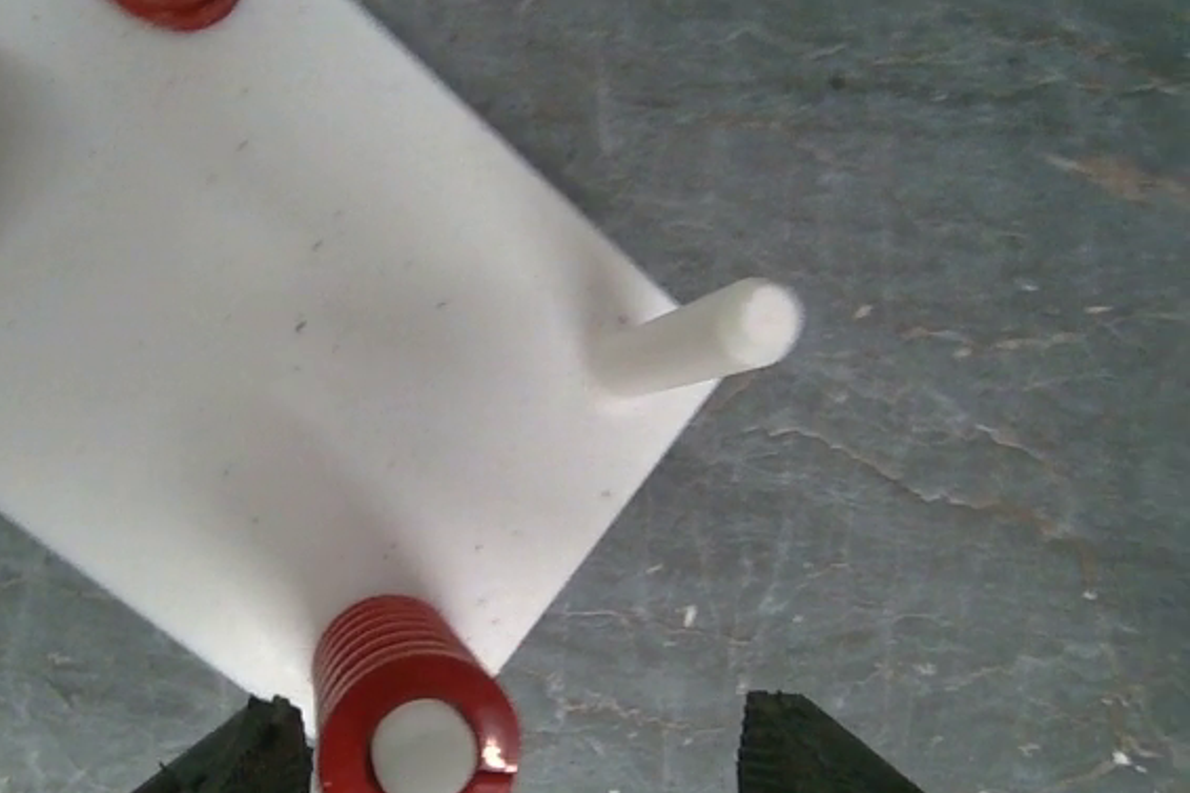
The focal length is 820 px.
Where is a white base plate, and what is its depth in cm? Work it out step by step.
Location: (257, 354)
Edges: (53, 547), (418, 63)
Size in the image = √((418 − 53)² + (547 − 63)²) = 606 px
Actual size ≈ 12.4 cm
Distance from the camera = focal length × actual size ÷ size in the image = 820 × 12.4 ÷ 606 = 16.8 cm
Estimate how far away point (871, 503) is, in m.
0.213
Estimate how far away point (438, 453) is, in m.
0.173
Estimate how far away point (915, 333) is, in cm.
21.7
